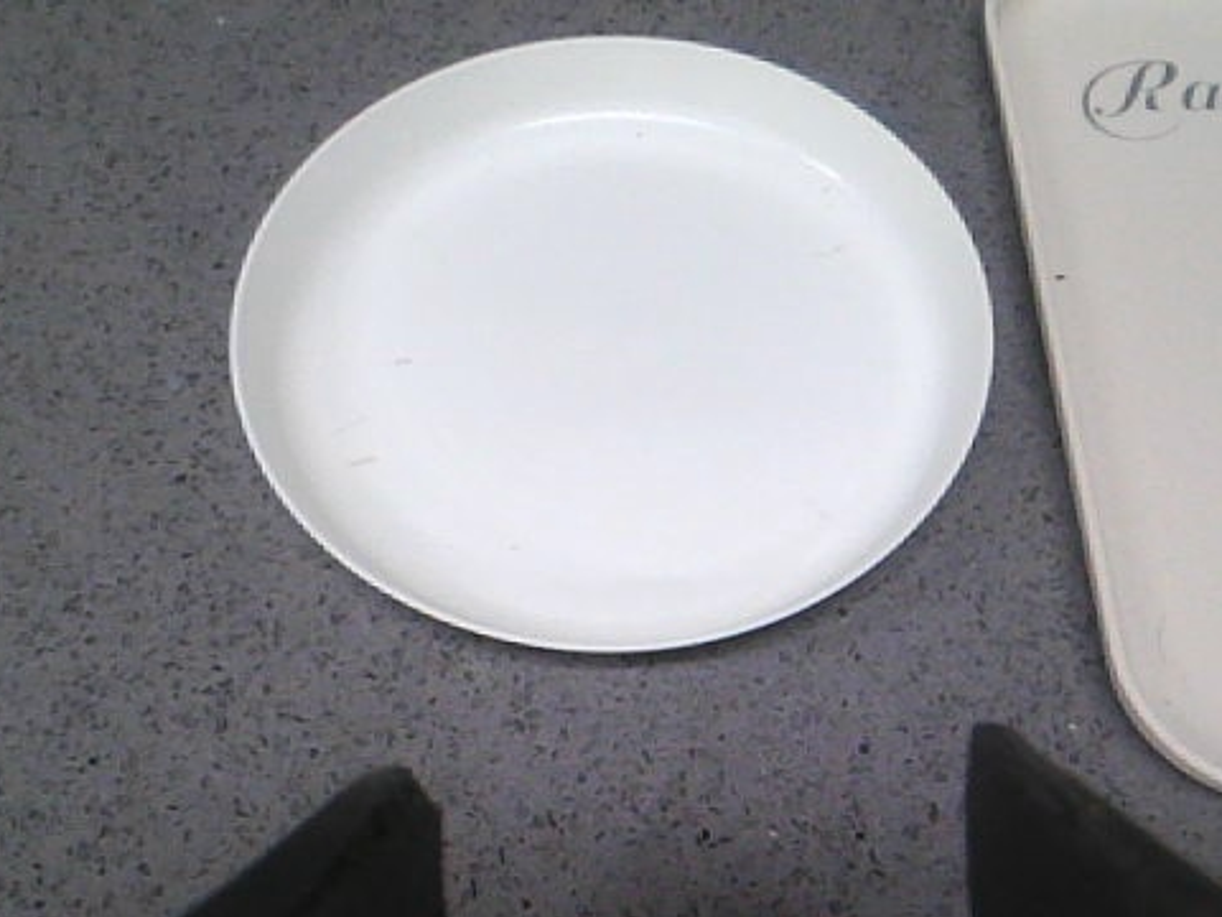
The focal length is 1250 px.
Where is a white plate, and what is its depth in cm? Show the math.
Location: (614, 324)
Opposite edges: (232, 345), (991, 345)
Span in pixels = 991 - 232 = 759 px
Actual span ~ 18.3 cm
Distance = focal length * actual span / span in pixels = 1250 * 18.3 / 759 = 30.1 cm
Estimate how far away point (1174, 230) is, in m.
0.346
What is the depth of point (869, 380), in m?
0.318
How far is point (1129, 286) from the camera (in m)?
0.337
